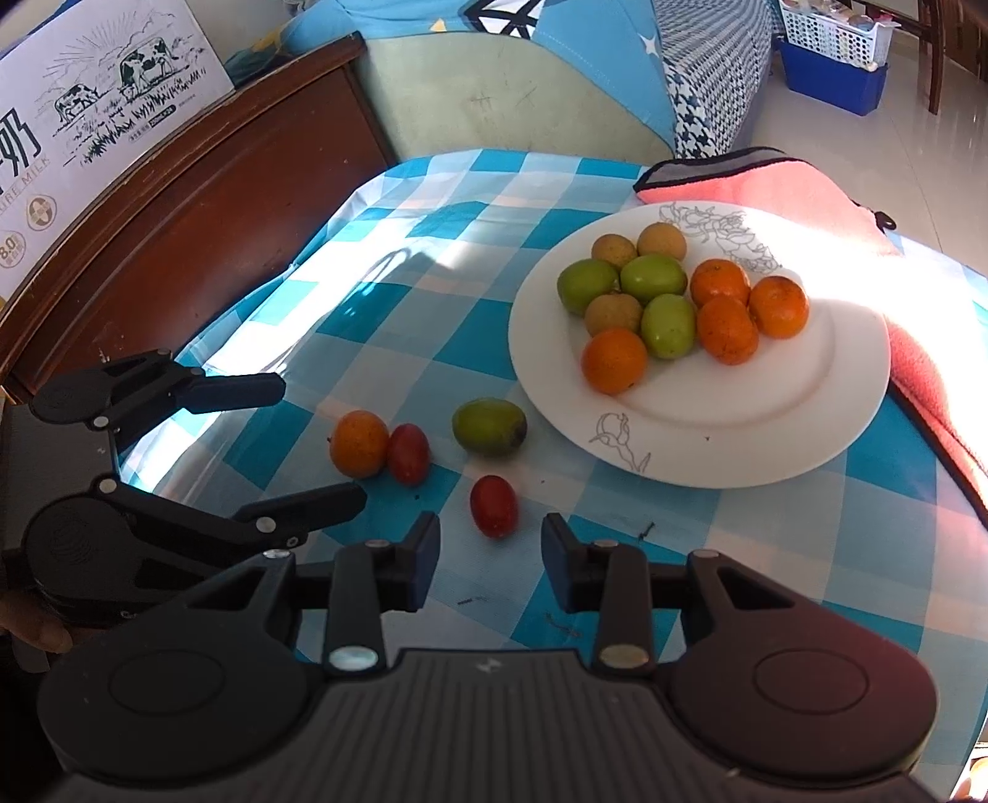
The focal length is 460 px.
to get centred horizontally in the frame, the pink towel near (x=795, y=178) needs to go left.
toward the dark wooden cabinet near (x=186, y=204), the camera-relative depth direction for the green fruit near (x=489, y=426): farther
The dark wooden cabinet near (x=186, y=204) sits, compared with the white plate near (x=803, y=395), to the left in the photo.
The pink towel near (x=795, y=178), when compared with the red fruit near (x=409, y=453) in the photo, sits on the right.
In camera directions, the white plate near (x=803, y=395) must be moved to the green fruit near (x=489, y=426) by 14.1 cm to the left, 1.4 cm down and 2.7 cm forward.
Considering only the image's vertical axis, the way the pink towel near (x=795, y=178) lies from the red fruit near (x=409, y=453) is up.
Sliding the dark wooden cabinet near (x=186, y=204) over to the white plate near (x=803, y=395) would move it in the image in this vertical direction: down.
